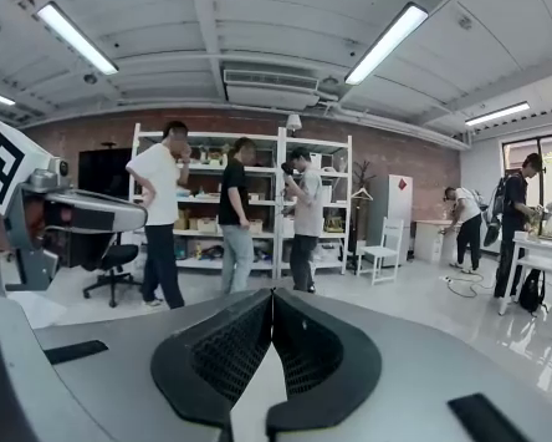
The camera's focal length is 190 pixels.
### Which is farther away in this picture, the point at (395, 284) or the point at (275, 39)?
The point at (395, 284).

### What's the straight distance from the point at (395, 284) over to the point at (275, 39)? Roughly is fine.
3.4m.

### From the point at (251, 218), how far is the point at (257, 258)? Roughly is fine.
0.6m.

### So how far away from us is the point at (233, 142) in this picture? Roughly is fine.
2.4m.

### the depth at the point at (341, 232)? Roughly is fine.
2.6m.

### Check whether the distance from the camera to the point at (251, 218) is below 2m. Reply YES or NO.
NO.

